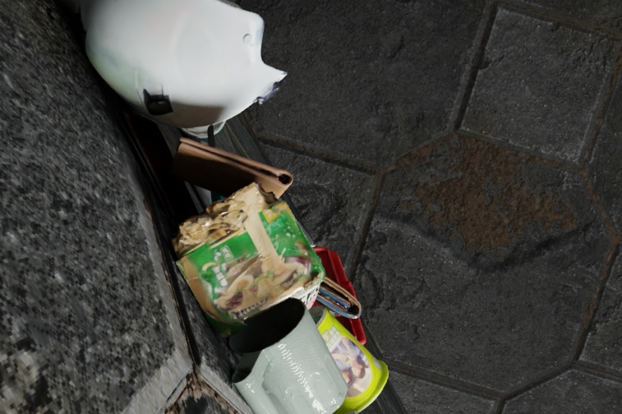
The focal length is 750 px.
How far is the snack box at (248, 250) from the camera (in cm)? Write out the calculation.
Edges: (243, 188), (309, 308)
Real span ≈ 13.5 cm
Apparent span = √((309 - 243)² + (308 - 188)²) = 137 px
Distance from the camera = focal length · real span / apparent span = 750 · 13.5 / 137 = 73.9 cm
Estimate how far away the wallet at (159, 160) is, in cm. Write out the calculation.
Edges: (124, 109), (177, 225)
Real span ≈ 13.6 cm
Apparent span = √((177 - 124)² + (225 - 109)²) = 128 px
Distance from the camera = focal length · real span / apparent span = 750 · 13.6 / 128 = 79.7 cm
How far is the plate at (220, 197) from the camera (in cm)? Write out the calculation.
Edges: (197, 192), (322, 247)
Real span ≈ 20.0 cm
Apparent span = √((322 - 197)² + (247 - 192)²) = 137 px
Distance from the camera = focal length · real span / apparent span = 750 · 20.0 / 137 = 109.5 cm
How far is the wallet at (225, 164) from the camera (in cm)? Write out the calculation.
Edges: (173, 156), (284, 192)
Real span ≈ 11.7 cm
Apparent span = √((284 - 173)² + (192 - 156)²) = 117 px
Distance from the camera = focal length · real span / apparent span = 750 · 11.7 / 117 = 75.0 cm
